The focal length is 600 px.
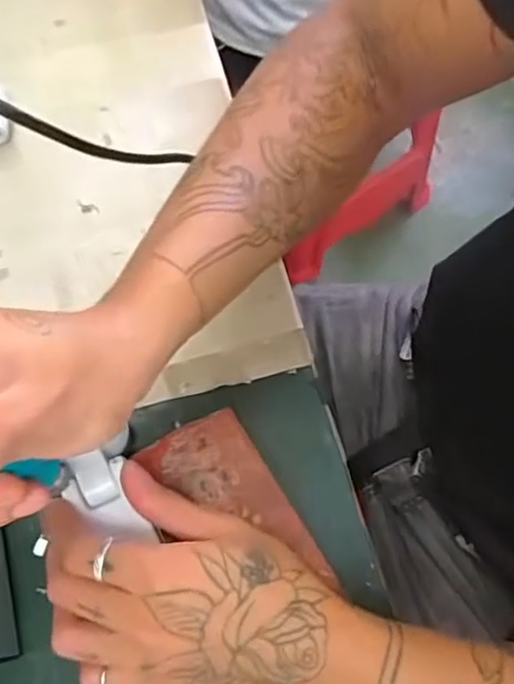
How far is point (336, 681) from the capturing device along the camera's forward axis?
0.864 feet

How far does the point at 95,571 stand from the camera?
26.4cm

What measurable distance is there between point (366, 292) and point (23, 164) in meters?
0.319

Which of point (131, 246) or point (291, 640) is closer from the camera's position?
point (291, 640)

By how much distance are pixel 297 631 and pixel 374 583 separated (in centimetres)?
11.4

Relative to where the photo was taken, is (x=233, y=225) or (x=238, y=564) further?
(x=233, y=225)

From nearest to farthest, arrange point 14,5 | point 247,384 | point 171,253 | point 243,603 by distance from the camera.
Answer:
1. point 243,603
2. point 171,253
3. point 247,384
4. point 14,5

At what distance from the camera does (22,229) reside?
0.455 meters

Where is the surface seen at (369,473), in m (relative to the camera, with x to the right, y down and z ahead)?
(0.106, 0.126, 0.556)

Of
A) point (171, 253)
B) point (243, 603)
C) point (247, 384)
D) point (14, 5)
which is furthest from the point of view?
point (14, 5)

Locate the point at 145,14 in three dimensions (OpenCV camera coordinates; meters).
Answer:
(-0.092, -0.260, 0.541)

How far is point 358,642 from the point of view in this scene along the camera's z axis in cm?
26.6

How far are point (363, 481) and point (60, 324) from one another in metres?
0.389

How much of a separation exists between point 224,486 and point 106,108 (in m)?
0.314

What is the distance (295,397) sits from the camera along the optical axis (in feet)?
1.350

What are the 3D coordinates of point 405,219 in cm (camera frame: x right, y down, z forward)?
(30.7, -24.2, 132.8)

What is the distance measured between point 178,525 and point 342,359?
0.320m

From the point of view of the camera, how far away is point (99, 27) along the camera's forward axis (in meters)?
0.534

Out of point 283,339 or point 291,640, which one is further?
point 283,339

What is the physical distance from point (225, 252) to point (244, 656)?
7.67 inches

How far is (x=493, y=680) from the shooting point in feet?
0.884

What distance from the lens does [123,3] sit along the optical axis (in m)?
0.547

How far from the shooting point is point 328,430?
0.404 m
